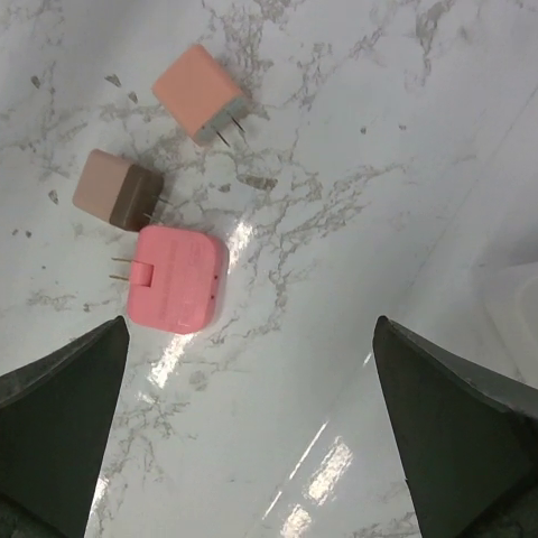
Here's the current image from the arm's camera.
Direction to move the gripper sideways, away from the pink plug located at x=176, y=279: right.
To avoid the brown plug located at x=117, y=191, the gripper should sidestep right.
The gripper lines up with the peach plug located at x=195, y=92 by moving to the left.
